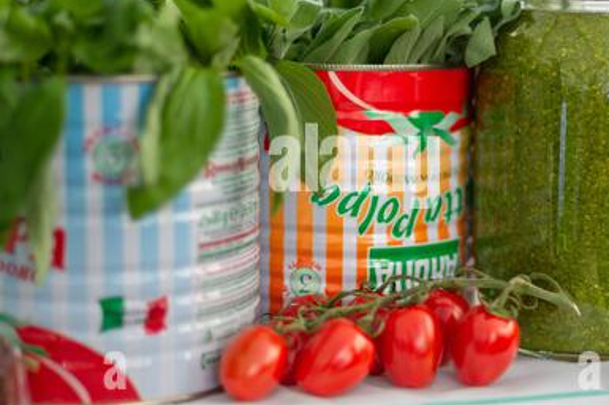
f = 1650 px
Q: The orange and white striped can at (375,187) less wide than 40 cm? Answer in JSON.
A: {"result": true}
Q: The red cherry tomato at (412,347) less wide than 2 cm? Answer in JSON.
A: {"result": false}
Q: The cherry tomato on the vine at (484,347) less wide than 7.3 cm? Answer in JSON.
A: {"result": true}
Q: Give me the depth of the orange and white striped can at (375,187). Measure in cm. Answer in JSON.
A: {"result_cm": 87.2}
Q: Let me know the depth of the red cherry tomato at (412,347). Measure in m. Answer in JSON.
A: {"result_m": 0.809}
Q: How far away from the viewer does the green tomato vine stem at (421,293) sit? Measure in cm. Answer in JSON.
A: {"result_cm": 82.8}
